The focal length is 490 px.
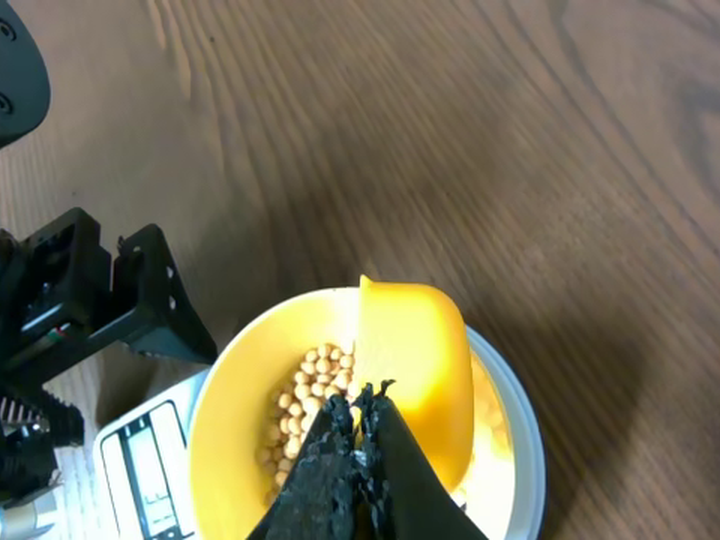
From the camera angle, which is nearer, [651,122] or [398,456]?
[398,456]

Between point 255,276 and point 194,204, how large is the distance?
7.3 centimetres

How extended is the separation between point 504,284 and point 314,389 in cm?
11.5

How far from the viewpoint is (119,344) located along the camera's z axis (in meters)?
0.302

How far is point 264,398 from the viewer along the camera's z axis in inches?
8.58

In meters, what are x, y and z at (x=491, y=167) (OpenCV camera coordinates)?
(0.075, -0.059, 0.283)

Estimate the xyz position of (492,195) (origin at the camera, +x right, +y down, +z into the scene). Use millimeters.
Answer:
(75, -42, 277)

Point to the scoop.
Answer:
(414, 368)

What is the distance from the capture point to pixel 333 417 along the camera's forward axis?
0.085 m

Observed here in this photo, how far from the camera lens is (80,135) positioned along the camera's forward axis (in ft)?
1.213

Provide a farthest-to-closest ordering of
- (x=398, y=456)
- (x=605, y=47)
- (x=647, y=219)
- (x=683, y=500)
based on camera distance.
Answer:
(x=605, y=47) > (x=647, y=219) > (x=683, y=500) > (x=398, y=456)

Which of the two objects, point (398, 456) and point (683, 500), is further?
point (683, 500)

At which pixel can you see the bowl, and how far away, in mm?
(227,420), 199 mm

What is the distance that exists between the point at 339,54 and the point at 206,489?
0.282 meters

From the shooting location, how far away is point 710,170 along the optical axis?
0.255 metres

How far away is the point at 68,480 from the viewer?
0.281 m

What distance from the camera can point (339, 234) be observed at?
0.954 feet

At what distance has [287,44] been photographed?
349 mm

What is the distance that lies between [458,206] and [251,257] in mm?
128
